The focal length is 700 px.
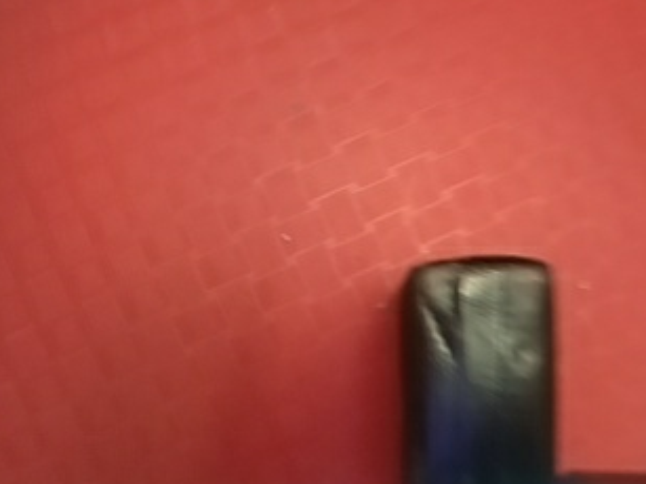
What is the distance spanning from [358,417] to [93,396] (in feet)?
0.173

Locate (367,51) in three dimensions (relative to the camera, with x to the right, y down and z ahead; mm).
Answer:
(9, -39, 145)

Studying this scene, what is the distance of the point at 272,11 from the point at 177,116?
2.9 centimetres

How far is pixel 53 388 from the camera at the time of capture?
14.1 cm

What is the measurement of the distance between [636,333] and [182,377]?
0.096 m

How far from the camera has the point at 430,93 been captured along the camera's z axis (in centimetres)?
14.5

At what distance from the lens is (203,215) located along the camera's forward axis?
5.64 inches

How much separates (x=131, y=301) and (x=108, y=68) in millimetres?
46

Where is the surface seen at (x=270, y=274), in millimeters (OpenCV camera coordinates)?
(-11, 7, 143)

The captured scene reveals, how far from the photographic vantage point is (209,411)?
0.462ft

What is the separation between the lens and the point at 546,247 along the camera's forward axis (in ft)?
0.469

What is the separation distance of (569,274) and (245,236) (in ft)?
0.223

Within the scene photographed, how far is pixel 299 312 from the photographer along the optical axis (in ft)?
0.466

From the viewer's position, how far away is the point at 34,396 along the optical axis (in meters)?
0.141

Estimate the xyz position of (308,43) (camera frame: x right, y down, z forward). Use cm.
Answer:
(-0.3, -4.0, 14.5)

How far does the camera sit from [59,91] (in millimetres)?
144

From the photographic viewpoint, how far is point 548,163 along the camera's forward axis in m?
0.144
